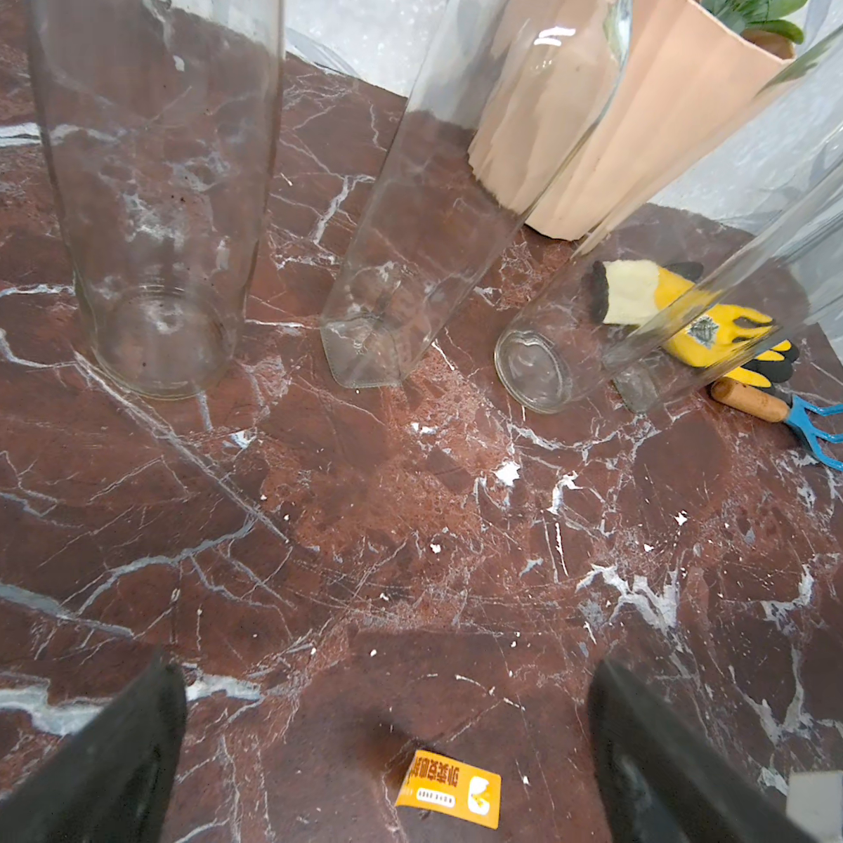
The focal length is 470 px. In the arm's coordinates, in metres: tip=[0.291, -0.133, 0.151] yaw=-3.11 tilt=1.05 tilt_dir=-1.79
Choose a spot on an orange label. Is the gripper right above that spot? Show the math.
Orange label: at (453, 788)
Spot straight below the gripper: (256, 701)
Gap right in the image ≈ 0.096 m
Gap up in the image ≈ -0.034 m
Image right, in the arm's axes = (cos(yaw), sin(yaw)) = (cos(-3.11), sin(-3.11)) = (-1.000, -0.032)
Image up, in the arm's axes = (-sin(yaw), cos(yaw)) = (0.032, -1.000)
Move = gap right × image right + gap up × image up = 0.096 × (-1.000, -0.032) + (-0.034) × (0.032, -1.000) = (-0.097, 0.031) m
Goal = tip + move = (0.291, -0.133) + (-0.097, 0.031) = (0.194, -0.102) m
Distance to move = √((-0.097)² + 0.031²) = 0.102 m
Lined up (within 0.02 m)? 0.102 ≥ 0.02, so no
